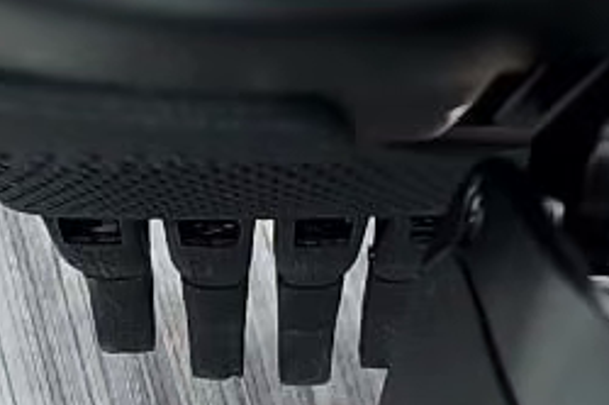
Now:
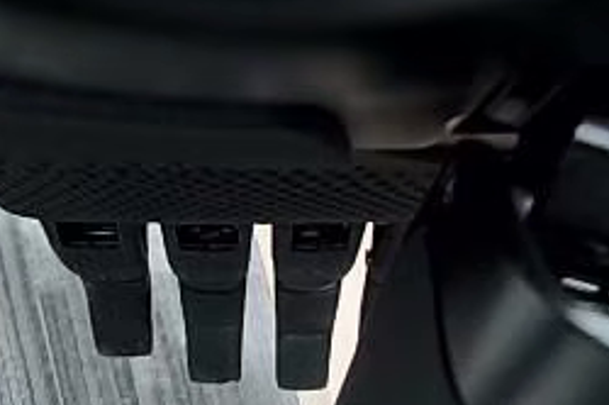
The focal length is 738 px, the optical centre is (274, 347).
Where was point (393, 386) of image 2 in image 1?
on the gripper
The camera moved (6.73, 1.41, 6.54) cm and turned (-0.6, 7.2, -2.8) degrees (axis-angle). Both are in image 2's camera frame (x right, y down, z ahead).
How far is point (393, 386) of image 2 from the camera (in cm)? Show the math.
In image 1: it moves with the camera, so can't triangulate
Depth ~ 7.0 cm
